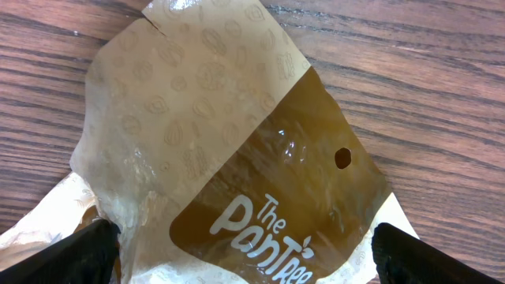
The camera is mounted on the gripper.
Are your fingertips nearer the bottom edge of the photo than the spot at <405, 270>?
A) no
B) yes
A)
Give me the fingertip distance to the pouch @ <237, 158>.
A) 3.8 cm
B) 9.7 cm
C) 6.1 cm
A)
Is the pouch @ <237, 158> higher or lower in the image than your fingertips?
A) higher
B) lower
A)
